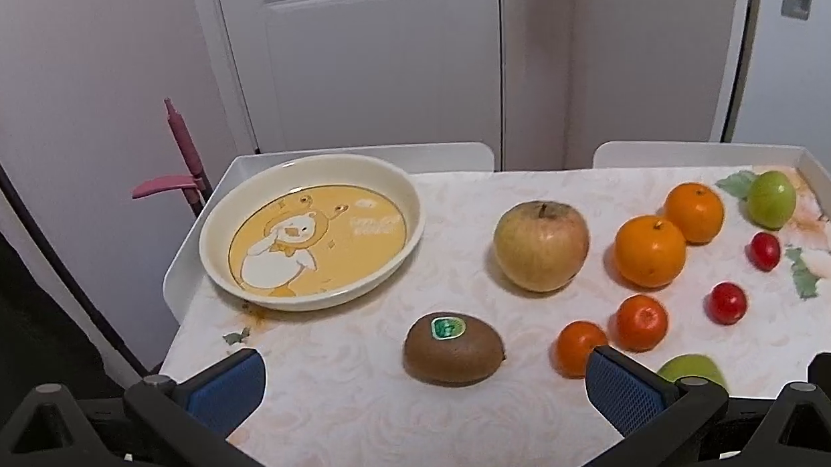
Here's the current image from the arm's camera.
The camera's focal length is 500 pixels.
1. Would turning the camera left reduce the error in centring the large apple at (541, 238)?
no
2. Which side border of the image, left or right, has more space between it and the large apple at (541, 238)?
left
